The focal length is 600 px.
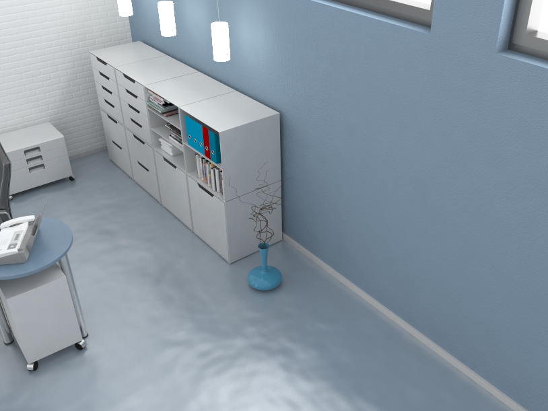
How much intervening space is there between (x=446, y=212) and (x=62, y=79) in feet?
13.7

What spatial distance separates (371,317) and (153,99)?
8.10 ft

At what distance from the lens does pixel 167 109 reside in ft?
15.8

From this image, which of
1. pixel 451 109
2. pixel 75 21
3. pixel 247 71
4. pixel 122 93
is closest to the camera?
pixel 451 109

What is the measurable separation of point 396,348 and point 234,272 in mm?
1393

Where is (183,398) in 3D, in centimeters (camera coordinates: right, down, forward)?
(-55, 117, 362)

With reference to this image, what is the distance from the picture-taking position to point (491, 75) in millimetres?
2856

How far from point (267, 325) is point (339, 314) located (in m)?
0.52

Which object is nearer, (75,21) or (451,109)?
(451,109)

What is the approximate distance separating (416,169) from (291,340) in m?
1.43

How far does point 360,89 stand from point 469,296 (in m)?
1.40

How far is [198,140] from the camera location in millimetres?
4465

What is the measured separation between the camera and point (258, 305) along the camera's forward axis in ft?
14.1

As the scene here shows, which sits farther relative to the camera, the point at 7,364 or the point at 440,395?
the point at 7,364

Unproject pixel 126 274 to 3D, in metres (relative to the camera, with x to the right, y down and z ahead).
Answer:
(-1.14, 0.53, 4.66)

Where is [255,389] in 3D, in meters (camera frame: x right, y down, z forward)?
(-0.11, 1.13, 3.66)

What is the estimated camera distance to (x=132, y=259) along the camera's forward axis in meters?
4.81

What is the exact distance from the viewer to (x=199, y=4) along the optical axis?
191 inches

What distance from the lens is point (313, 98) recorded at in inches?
160

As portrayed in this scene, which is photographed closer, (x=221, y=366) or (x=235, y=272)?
(x=221, y=366)

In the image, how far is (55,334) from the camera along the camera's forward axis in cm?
382

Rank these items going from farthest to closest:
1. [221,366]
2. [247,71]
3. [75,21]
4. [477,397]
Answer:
[75,21], [247,71], [221,366], [477,397]

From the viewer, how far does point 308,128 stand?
4212 mm
